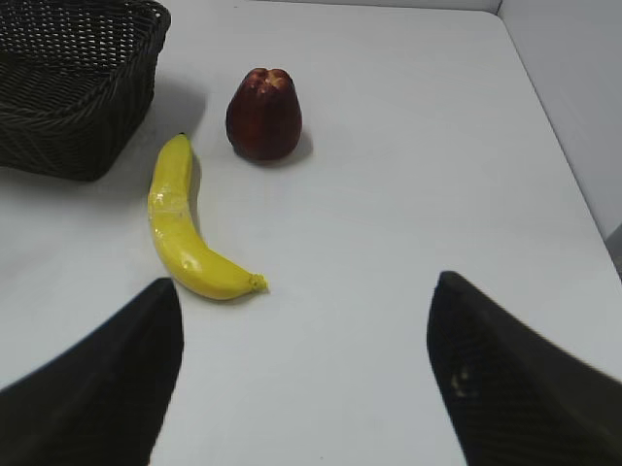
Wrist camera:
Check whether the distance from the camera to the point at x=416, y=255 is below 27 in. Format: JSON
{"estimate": true}

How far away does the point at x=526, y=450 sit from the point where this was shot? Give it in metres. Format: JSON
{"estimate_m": 0.076}

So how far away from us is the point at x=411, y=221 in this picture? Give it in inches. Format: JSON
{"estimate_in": 17.0}

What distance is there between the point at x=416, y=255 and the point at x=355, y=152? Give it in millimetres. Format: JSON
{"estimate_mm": 131}

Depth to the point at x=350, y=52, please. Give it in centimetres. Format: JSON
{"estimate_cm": 59.0}

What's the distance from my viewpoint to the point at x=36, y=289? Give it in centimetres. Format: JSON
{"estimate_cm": 37.3}

